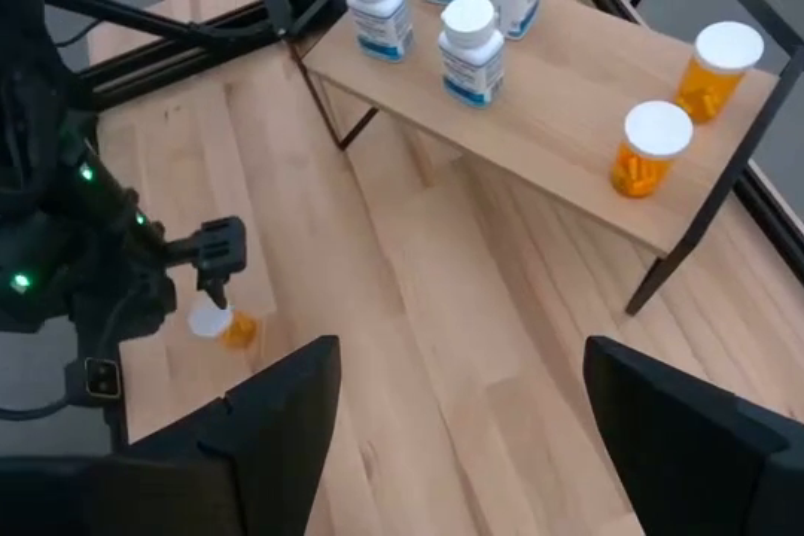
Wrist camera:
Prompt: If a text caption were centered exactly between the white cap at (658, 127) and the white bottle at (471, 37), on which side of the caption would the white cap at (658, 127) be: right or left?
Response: Right.

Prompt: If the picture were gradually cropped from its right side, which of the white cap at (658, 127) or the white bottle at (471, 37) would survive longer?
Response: The white bottle.

